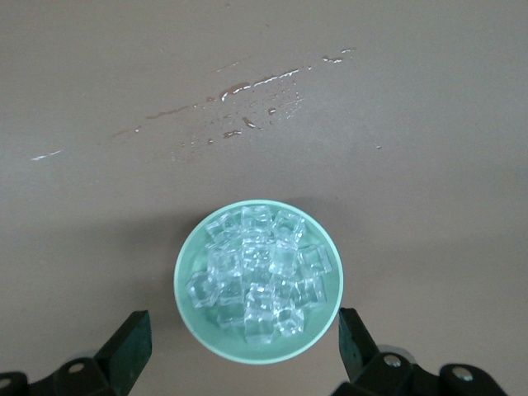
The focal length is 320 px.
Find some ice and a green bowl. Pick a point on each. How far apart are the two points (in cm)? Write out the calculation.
Ice: at (202, 289), depth ≈ 27.1 cm
Green bowl: at (228, 342), depth ≈ 27.1 cm
Offset across the image ≈ 5.1 cm
Depth offset = 27.1 - 27.1 = 0.0 cm
Total distance = sqrt(offset across the image^2 + depth offset^2) = sqrt(5.1^2 + 0.0^2) = 5.1 cm
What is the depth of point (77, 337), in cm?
31.0
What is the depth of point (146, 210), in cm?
30.0
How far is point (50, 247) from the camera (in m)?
0.30
